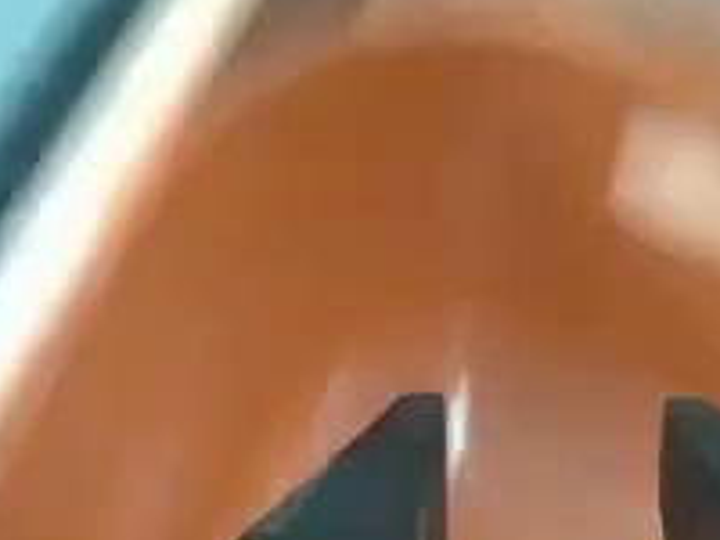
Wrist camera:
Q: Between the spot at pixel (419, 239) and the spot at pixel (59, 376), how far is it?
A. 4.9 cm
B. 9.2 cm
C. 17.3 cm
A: B
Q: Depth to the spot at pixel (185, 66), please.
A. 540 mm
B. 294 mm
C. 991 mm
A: B
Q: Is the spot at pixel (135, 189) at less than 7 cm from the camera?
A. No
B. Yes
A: A
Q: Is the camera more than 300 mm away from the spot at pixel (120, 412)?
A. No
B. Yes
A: A
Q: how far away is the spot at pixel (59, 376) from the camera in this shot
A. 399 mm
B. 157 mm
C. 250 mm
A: B
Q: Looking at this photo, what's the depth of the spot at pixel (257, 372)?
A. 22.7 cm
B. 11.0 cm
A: A
